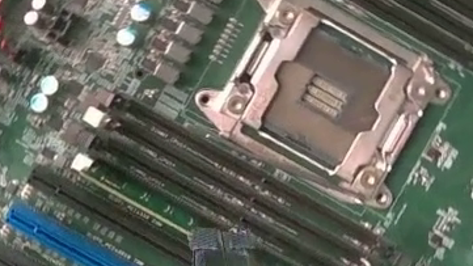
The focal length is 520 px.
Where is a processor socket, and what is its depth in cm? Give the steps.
Position in the image: (324, 96)
Edges: (245, 54), (405, 141)
Apparent size = sqrt((405 - 245)^2 + (141 - 54)^2) = 182 px
True size: about 8.4 cm
Depth = focal length * true size / apparent size = 520 * 8.4 / 182 = 24.0 cm
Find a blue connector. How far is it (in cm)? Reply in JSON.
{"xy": [50, 233], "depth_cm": 22.9}
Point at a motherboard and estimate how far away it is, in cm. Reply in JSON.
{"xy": [237, 46], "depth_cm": 23.9}
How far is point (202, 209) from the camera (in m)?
0.238
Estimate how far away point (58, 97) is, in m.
0.238
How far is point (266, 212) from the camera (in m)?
0.236
